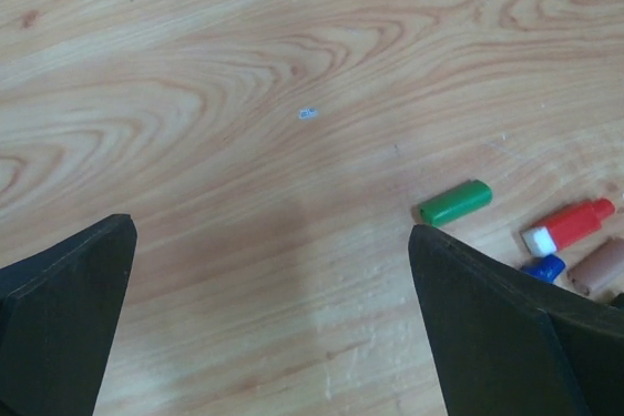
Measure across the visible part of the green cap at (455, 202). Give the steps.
True size ≈ 3.6 cm
Opposite edges: (414, 222), (489, 187)
Size in the image = √((489 - 414)² + (222 - 187)²) = 83 px
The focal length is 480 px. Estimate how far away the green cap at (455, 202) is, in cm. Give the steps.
Distance = focal length × true size / size in the image = 480 × 3.6 / 83 = 20.8 cm
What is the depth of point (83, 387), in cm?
11.3
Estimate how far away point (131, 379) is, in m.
0.202
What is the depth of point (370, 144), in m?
0.220
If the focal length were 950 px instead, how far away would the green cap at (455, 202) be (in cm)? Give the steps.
Distance = focal length × true size / size in the image = 950 × 3.6 / 83 = 41.2 cm
